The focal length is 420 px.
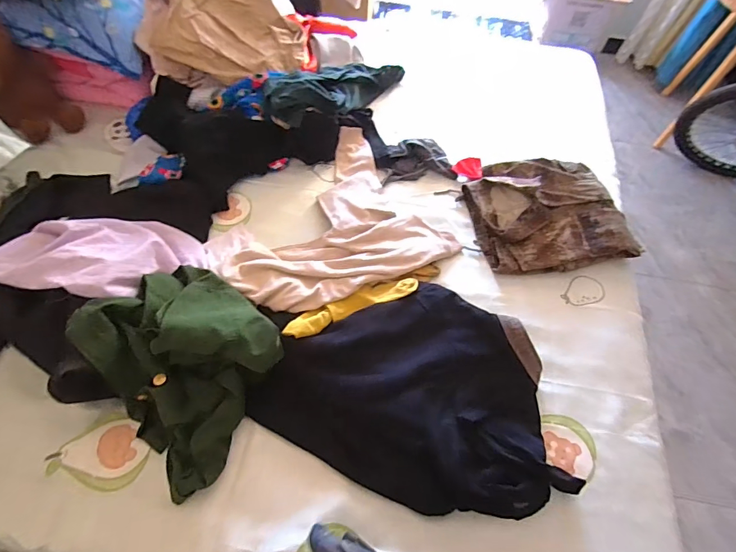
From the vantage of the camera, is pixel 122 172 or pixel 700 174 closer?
pixel 122 172

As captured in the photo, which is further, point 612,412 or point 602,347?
point 602,347

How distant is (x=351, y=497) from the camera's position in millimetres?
778

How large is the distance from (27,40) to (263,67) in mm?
652

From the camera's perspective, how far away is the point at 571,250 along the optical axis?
104.9 centimetres

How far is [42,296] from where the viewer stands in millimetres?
847

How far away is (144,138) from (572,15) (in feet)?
7.75

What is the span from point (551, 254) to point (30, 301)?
1.17 meters

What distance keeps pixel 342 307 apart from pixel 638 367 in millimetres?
678

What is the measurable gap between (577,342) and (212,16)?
54.00 inches

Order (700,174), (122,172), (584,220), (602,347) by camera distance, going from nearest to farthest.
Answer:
(602,347) < (584,220) < (122,172) < (700,174)

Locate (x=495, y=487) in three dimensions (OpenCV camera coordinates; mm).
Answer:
(230, 382, 750)

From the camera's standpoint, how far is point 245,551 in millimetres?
717

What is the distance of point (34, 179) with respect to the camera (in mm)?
1125

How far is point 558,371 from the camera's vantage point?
3.079 feet

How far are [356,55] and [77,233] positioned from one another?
1.10 metres

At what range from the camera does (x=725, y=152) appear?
195.0 cm

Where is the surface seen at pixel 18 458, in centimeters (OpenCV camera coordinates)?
(-69.0, 35.9, 82.0)

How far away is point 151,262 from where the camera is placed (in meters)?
0.93

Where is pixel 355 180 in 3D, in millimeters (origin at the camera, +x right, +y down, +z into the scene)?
(-34, -268, 1170)

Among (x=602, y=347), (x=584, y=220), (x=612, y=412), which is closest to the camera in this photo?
(x=612, y=412)

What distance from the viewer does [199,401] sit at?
792 millimetres

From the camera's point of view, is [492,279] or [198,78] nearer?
[492,279]
